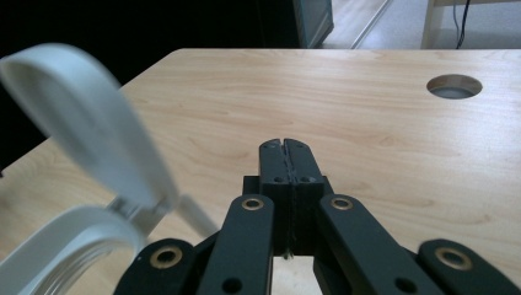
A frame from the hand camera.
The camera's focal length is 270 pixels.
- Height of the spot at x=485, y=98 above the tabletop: 0 centimetres.
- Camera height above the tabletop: 19 centimetres.
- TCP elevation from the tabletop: 11 centimetres.
